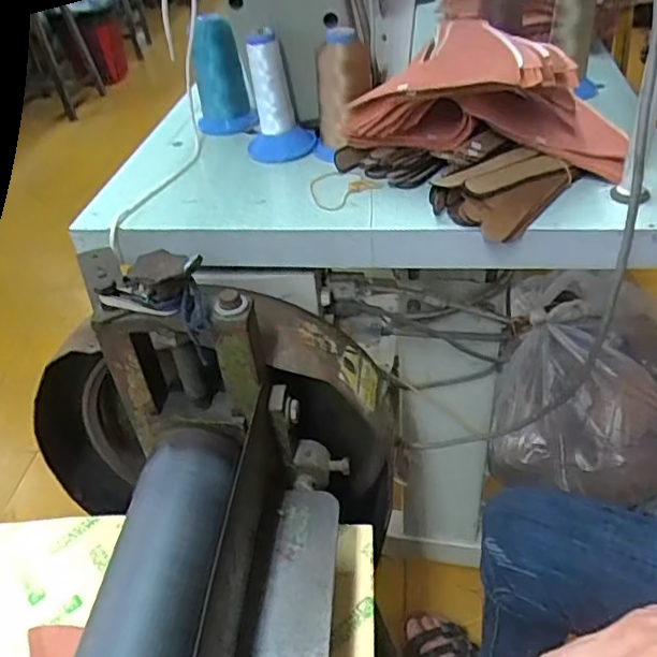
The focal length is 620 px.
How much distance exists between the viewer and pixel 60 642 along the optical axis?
51.9 centimetres

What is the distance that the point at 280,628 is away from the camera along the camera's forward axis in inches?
17.12

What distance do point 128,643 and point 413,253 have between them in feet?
1.123

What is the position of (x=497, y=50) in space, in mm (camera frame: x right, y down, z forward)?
(130, -214, 479)

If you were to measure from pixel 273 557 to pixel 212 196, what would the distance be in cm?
32.3

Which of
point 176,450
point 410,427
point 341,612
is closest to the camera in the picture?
point 176,450

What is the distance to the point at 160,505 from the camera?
0.425 metres

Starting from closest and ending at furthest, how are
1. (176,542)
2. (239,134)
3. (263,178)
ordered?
(176,542), (263,178), (239,134)

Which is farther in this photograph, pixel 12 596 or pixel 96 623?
pixel 12 596

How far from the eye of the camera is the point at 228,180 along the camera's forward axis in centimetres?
61.2

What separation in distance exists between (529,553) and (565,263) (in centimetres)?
26.4

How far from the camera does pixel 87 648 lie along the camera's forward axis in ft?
1.178

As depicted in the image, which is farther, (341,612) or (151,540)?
(341,612)

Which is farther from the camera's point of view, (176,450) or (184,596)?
(176,450)

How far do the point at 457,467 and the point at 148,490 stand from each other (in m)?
0.568

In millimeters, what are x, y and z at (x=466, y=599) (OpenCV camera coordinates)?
(233, 457, 1048)

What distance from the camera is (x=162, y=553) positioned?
15.78 inches

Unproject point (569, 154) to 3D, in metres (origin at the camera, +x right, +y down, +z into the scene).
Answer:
(0.203, -0.147, 0.523)

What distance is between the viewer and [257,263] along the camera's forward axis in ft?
1.785

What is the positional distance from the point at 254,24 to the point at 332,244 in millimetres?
245

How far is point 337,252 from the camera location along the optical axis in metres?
0.522

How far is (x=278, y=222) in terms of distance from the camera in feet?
1.729

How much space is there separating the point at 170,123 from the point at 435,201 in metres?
0.325
